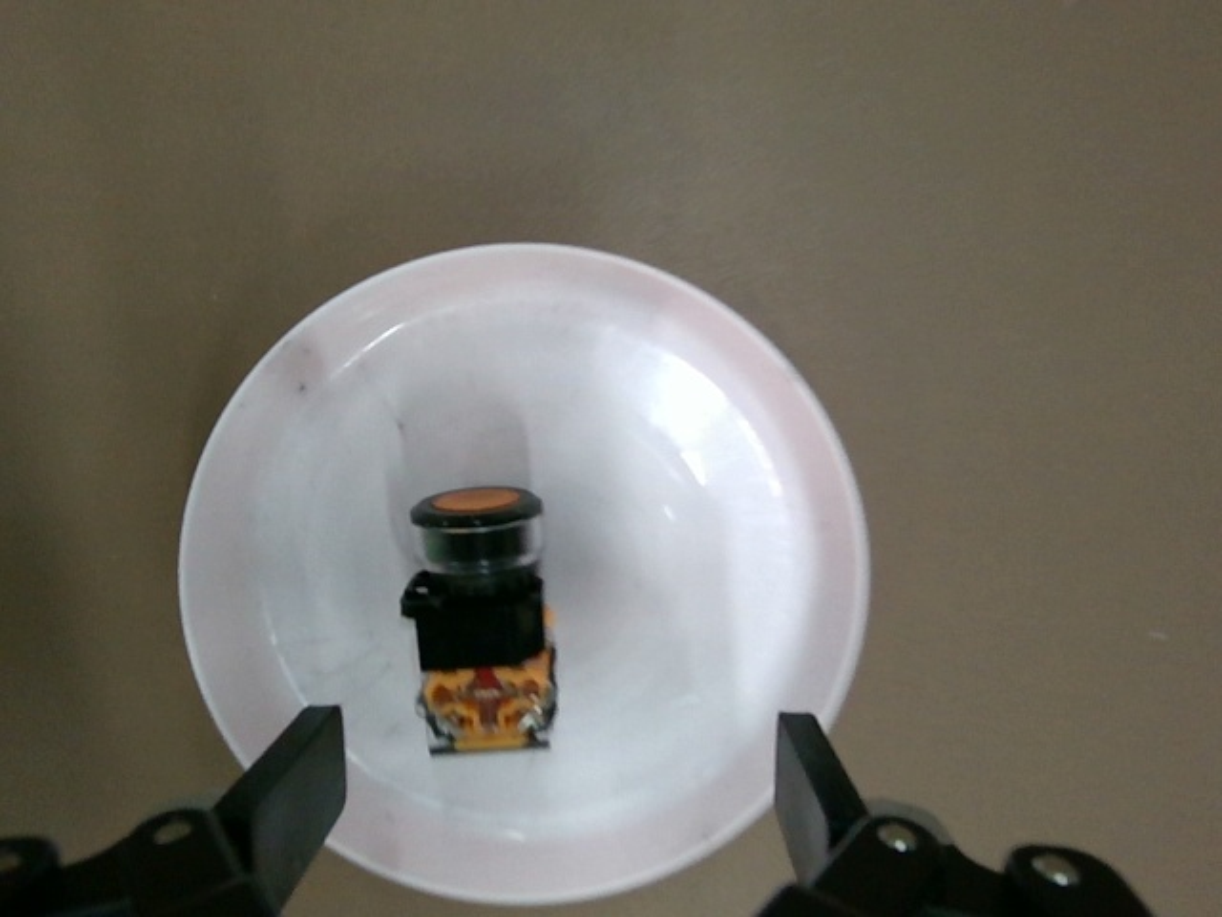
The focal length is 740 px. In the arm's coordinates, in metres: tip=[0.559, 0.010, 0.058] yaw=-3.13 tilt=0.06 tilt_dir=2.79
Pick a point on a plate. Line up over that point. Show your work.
Plate: at (707, 480)
Where the gripper would land: (566, 651)
Gap right in the picture: about 0.040 m
Gap up in the picture: about 0.048 m
Picture right, in the arm's axes = (cos(yaw), sin(yaw)) = (cos(-3.13), sin(-3.13)) = (-1.000, -0.012)
Picture up, in the arm's axes = (-sin(yaw), cos(yaw)) = (0.012, -1.000)
Move = gap right * picture right + gap up * picture up = 0.040 * (-1.000, -0.012) + 0.048 * (0.012, -1.000) = (-0.039, -0.048) m
Target = tip + move = (0.559, 0.010) + (-0.039, -0.048) = (0.520, -0.038) m
Length of the move = sqrt((-0.039)^2 + (-0.048)^2) = 0.062 m
Lined up before the move (within 0.02 m)? 0.062 >= 0.02, so no
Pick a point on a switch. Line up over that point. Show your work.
Switch: at (478, 612)
Where the gripper would land: (566, 651)
Gap right in the picture: about -0.021 m
Gap up in the picture: about 0.019 m
Picture right, in the arm's axes = (cos(yaw), sin(yaw)) = (cos(-3.13), sin(-3.13)) = (-1.000, -0.012)
Picture up, in the arm's axes = (-sin(yaw), cos(yaw)) = (0.012, -1.000)
Move = gap right * picture right + gap up * picture up = -0.021 * (-1.000, -0.012) + 0.019 * (0.012, -1.000) = (0.021, -0.019) m
Target = tip + move = (0.559, 0.010) + (0.021, -0.019) = (0.580, -0.009) m
Length of the move = sqrt(0.021^2 + (-0.019)^2) = 0.028 m
Lined up before the move (within 0.02 m)? 0.028 >= 0.02, so no
